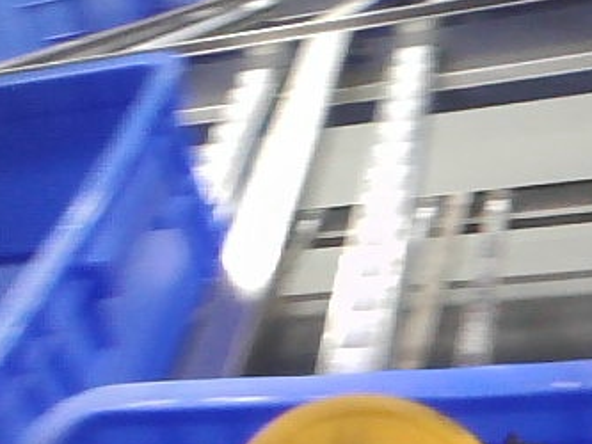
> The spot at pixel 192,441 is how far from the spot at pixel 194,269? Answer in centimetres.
28.0 centimetres
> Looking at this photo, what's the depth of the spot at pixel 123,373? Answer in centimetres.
52.7 centimetres
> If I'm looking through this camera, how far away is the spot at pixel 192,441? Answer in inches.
14.4 inches
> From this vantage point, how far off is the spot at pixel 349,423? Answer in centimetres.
11.1 centimetres
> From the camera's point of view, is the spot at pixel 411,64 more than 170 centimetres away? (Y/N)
N
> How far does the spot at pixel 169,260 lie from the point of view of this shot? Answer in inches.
23.6 inches
